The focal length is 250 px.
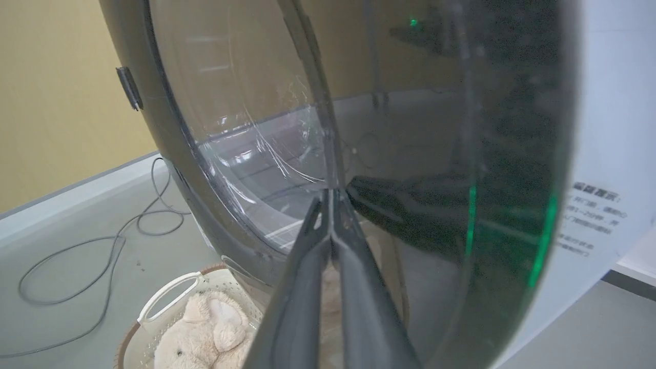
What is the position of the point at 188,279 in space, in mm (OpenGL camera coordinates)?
(-259, -179, -465)

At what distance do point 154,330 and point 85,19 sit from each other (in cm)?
90.3

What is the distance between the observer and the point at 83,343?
20.14 inches

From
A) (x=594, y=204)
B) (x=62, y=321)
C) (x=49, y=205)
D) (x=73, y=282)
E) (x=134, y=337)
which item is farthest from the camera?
(x=49, y=205)

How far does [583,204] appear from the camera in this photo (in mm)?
133

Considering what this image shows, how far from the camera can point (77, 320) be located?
0.551 metres

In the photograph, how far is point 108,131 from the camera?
85.8cm

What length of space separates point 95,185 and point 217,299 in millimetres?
797

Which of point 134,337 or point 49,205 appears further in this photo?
point 49,205

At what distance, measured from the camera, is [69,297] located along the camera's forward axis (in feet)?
1.947

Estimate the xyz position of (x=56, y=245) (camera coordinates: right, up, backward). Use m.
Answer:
(-0.831, -0.189, -0.727)

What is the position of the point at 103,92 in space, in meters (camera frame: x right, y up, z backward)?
(-0.743, 0.304, -0.804)

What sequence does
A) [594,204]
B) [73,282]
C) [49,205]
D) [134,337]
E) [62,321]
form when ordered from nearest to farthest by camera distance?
1. [594,204]
2. [134,337]
3. [62,321]
4. [73,282]
5. [49,205]

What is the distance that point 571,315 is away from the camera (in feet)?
1.766

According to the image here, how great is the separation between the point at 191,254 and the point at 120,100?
24.21 inches

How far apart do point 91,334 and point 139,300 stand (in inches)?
4.28

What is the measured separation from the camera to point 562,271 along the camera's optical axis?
6.24 inches

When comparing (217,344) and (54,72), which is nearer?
(217,344)

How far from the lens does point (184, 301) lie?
0.455 meters

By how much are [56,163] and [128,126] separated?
246 mm

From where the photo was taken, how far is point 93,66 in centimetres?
75.6

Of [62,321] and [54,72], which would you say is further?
[54,72]

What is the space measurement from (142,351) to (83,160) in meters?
0.770
